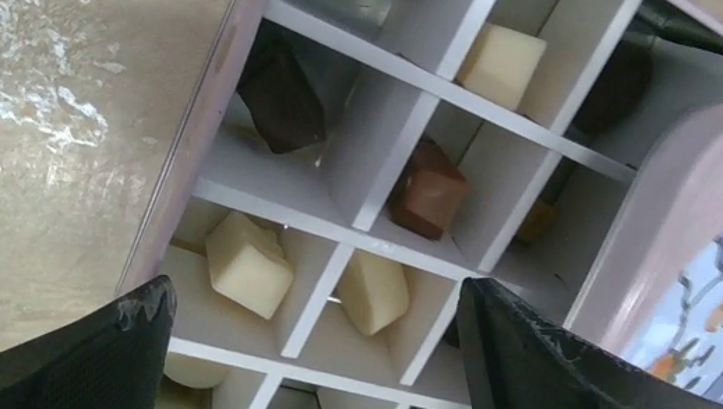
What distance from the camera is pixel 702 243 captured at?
155 mm

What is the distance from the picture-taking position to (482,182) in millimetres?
182

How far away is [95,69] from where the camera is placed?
0.582ft

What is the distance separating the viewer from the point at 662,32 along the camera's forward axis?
194 mm

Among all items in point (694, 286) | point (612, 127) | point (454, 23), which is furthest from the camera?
point (612, 127)

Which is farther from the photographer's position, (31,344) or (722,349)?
(722,349)

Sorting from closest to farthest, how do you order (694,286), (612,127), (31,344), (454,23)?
(31,344), (454,23), (694,286), (612,127)

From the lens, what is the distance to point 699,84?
0.187 m

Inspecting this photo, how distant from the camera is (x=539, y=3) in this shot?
0.193m

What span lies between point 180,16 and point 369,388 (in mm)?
126

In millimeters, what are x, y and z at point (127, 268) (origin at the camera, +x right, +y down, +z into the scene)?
(-81, 22, 207)

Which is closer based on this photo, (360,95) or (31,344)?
(31,344)

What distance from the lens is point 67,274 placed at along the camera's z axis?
205 mm

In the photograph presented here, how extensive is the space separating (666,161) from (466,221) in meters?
0.059

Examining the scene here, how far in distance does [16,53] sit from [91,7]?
26mm

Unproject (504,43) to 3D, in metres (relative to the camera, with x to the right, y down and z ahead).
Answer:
(0.038, -0.043, 0.159)

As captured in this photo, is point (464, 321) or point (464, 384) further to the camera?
point (464, 384)

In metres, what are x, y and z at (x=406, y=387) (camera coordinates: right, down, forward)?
(0.014, 0.058, 0.191)

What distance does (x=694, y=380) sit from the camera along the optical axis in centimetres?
21.3

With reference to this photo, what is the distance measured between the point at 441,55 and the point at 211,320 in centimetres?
9.8

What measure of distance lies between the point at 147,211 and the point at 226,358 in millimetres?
61

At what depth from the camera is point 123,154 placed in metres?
0.191
